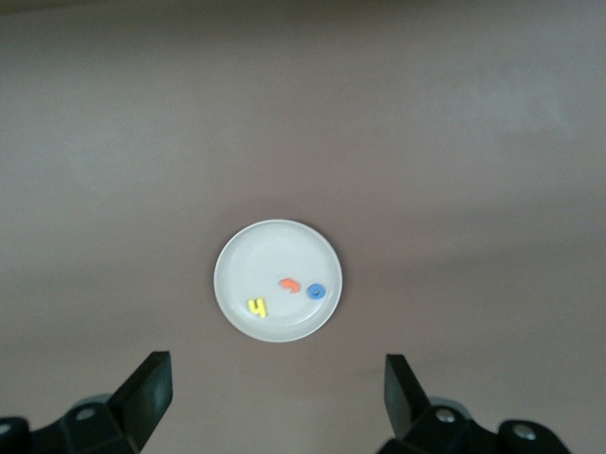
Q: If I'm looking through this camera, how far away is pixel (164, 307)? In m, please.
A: Around 0.601 m
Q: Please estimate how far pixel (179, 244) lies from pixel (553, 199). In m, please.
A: Around 0.597 m
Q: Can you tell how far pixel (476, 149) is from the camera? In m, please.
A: Around 0.561 m
